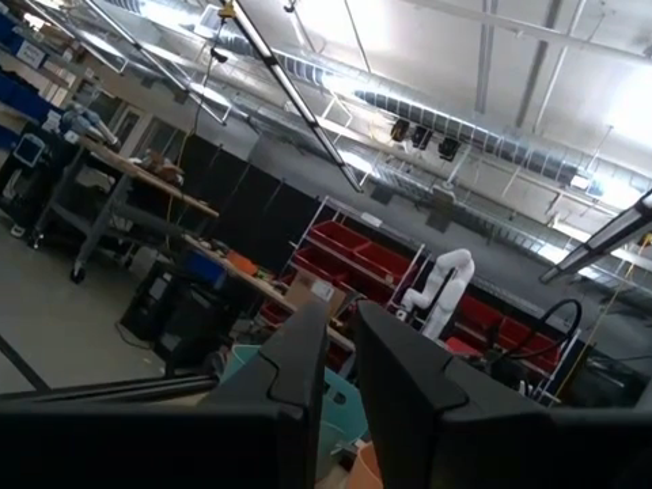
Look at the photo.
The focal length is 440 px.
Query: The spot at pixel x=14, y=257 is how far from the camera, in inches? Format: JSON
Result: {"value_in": 121.4}
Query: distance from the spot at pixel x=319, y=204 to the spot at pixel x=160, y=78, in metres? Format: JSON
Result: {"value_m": 2.185}
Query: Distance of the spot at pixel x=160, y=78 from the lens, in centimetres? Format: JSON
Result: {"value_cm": 460.1}
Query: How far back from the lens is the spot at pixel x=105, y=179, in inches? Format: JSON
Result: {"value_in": 150.5}
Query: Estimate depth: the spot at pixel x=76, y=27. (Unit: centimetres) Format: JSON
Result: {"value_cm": 442.6}
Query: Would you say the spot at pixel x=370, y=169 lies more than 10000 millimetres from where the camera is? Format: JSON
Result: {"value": false}
